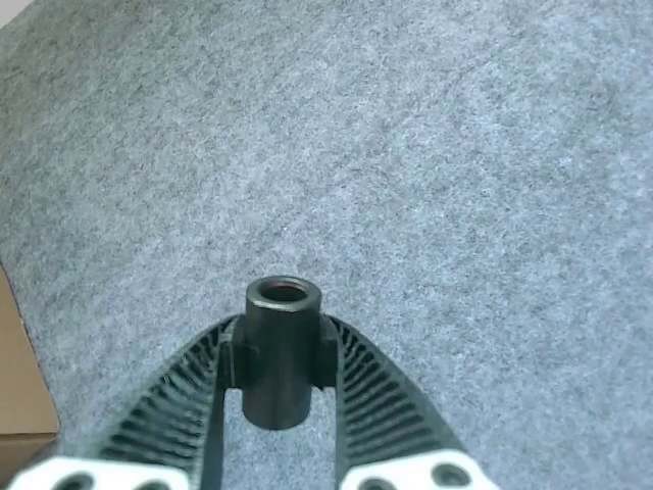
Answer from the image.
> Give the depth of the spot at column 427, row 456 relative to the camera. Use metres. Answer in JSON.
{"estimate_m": 0.078}
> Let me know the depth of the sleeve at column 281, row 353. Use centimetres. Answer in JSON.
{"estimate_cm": 11.0}
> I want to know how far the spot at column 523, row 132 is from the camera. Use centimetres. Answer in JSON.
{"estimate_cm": 18.8}
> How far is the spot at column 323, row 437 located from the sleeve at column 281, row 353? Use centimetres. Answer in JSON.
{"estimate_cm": 7.9}
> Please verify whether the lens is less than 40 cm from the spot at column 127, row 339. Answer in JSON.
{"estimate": true}
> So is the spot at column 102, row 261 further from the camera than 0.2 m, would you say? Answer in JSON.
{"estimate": true}
